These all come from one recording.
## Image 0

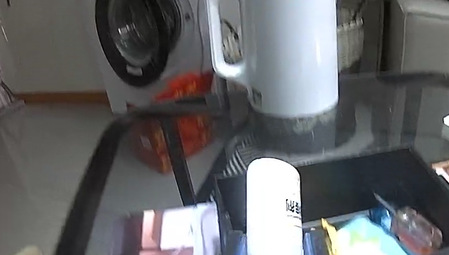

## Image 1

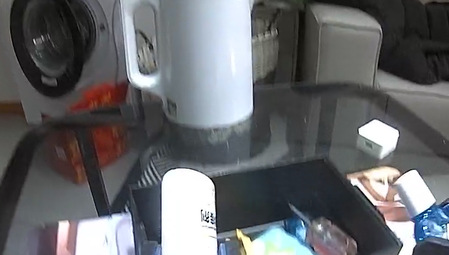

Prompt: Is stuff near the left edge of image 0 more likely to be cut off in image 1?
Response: Yes.

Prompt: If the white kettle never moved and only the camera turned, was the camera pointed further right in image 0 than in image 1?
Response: No.

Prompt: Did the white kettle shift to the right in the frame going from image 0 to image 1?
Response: No.

